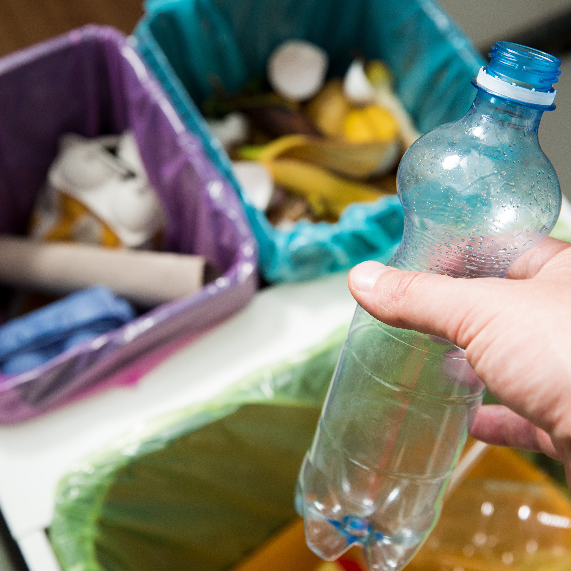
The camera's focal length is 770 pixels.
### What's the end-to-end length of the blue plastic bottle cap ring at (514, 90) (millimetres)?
Best guess, 33 mm.

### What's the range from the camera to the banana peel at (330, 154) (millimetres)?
Roughly 639 mm from the viewpoint.

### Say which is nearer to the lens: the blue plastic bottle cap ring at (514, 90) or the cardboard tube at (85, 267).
The blue plastic bottle cap ring, it seems.

